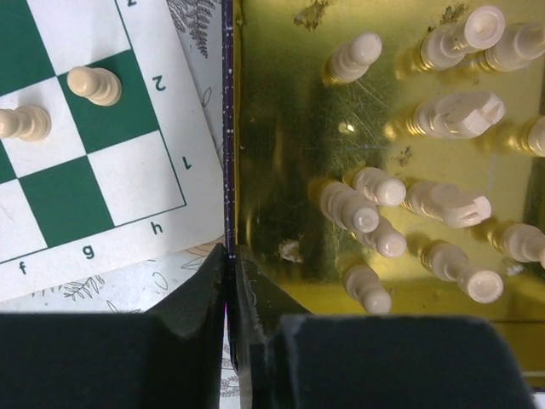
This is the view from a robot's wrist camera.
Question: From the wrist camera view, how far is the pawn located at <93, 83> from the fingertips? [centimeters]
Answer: 8.6 cm

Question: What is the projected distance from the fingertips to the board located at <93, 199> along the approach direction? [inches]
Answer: 1.4 in

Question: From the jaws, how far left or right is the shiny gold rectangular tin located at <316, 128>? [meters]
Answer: 0.037 m right

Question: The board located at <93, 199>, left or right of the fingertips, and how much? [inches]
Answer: 2.6 in left

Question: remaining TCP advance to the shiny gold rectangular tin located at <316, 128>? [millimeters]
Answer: 49 mm

